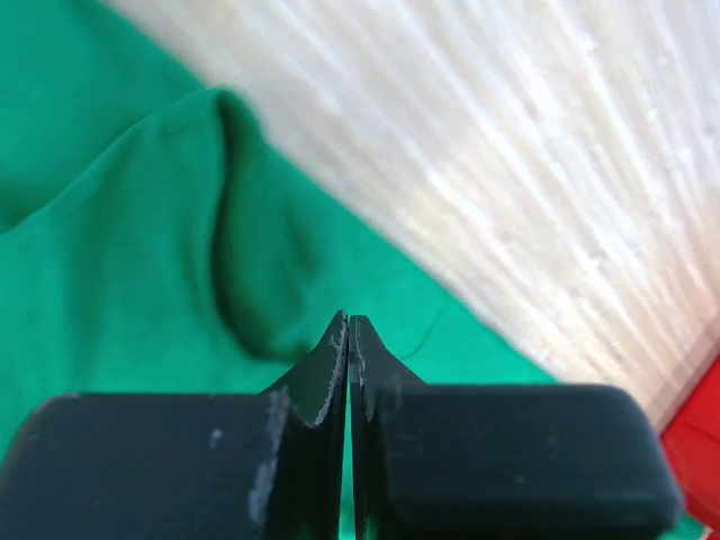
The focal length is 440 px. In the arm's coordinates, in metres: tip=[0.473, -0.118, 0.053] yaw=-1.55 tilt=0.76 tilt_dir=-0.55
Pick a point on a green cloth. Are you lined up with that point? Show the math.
Green cloth: pixel (176, 261)
Where the gripper would land if lowered vertically: (315, 299)
Error right in the image: about -0.051 m
Error up in the image: about 0.022 m
Image right, in the arm's axes = (cos(yaw), sin(yaw)) = (cos(-1.55), sin(-1.55)) = (0.021, -1.000)
Image up, in the arm's axes = (-sin(yaw), cos(yaw)) = (1.000, 0.021)
Move = error right * image right + error up * image up = -0.051 * (0.021, -1.000) + 0.022 * (1.000, 0.021) = (0.021, 0.051) m
Target = tip + move = (0.473, -0.118) + (0.021, 0.051) = (0.494, -0.067) m
Distance to move = sqrt(0.021^2 + 0.051^2) = 0.055 m
Lined up (within 0.02 m)? 0.055 >= 0.02, so no
